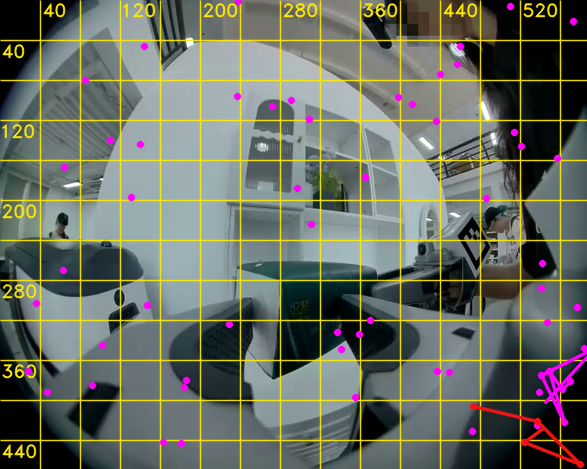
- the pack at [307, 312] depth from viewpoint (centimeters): 9.7
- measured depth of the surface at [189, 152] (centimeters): 67.1
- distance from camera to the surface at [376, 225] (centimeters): 88.3
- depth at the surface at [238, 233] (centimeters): 65.2
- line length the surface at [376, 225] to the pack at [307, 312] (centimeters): 97.1
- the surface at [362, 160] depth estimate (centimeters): 70.0
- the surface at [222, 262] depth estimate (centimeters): 68.4
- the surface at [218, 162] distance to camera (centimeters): 71.7
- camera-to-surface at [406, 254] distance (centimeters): 75.3
